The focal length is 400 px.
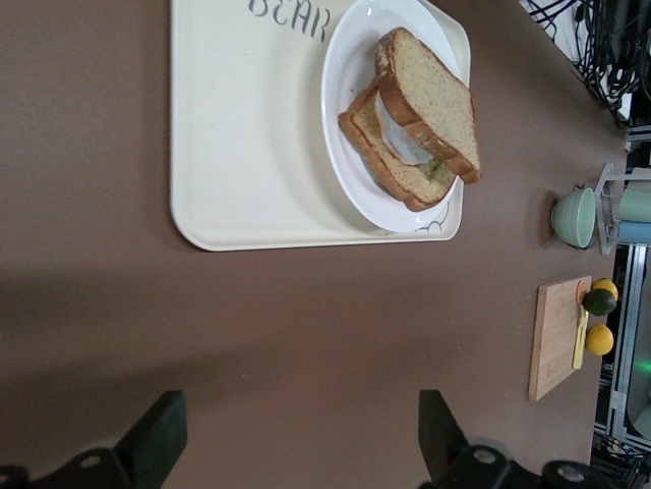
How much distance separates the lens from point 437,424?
0.12 meters

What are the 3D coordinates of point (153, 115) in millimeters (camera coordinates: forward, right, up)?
(255, -114, 87)

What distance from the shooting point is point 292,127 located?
1.087ft

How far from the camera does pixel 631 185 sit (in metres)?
0.98

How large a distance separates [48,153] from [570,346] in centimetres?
105.6

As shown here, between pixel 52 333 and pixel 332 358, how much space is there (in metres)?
0.24

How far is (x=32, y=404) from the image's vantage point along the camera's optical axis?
22.4 cm

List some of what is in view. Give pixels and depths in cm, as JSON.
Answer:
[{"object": "plate", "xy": [344, 97], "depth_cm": 36.9}, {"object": "slice bearing egg", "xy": [399, 174], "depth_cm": 39.0}]

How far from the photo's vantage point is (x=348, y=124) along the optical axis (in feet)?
1.17

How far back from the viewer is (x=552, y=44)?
717mm

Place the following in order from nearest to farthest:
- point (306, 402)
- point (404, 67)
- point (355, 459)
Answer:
1. point (404, 67)
2. point (306, 402)
3. point (355, 459)

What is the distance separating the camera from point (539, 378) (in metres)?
0.80

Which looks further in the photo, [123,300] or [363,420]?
[363,420]

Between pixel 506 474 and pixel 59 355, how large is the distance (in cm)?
24.4

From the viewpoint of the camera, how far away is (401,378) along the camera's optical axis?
1.566 ft

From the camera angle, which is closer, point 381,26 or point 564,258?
point 381,26

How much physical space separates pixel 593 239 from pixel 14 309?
120.3cm

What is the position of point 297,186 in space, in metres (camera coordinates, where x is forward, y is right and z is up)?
(0.340, -0.027, 0.053)
